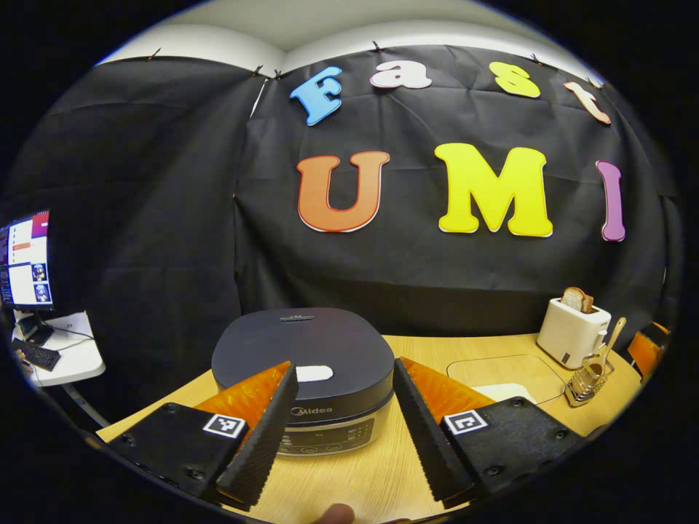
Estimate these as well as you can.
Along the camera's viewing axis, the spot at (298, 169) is 74.6 centimetres out.
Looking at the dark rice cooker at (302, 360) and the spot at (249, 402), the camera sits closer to the spot at (249, 402).
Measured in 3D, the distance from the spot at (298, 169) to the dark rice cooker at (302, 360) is 74.0 centimetres.
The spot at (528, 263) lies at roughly 46.8 centimetres from the camera.
